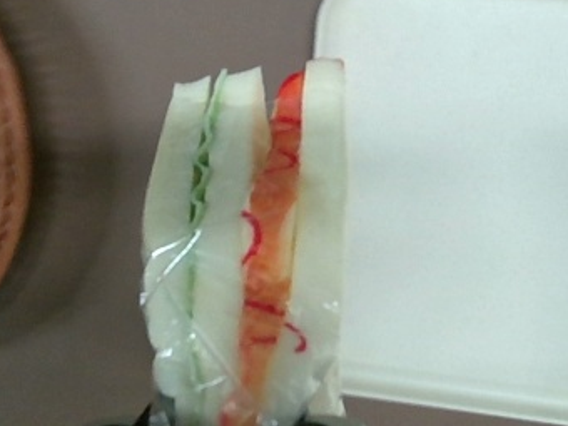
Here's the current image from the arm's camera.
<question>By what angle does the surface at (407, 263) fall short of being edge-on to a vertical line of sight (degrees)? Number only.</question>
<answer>90</answer>
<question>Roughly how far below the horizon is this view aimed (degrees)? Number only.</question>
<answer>72</answer>
